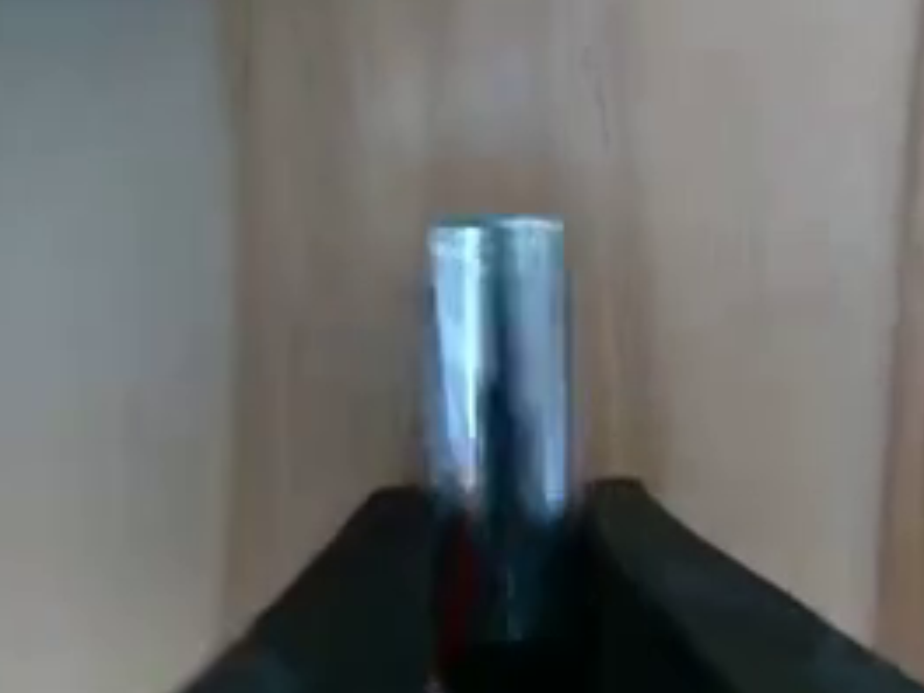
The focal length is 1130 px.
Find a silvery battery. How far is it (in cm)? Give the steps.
Location: (498, 376)
Endpoints: (437, 501), (580, 494)
Apparent size = √((580 - 437)² + (501 - 494)²) = 143 px
Physical size ≈ 1.2 cm
Depth = focal length × physical size / apparent size = 1130 × 1.2 / 143 = 9.5 cm
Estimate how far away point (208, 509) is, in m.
0.089
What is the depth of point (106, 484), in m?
0.089
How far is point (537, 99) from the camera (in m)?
0.089
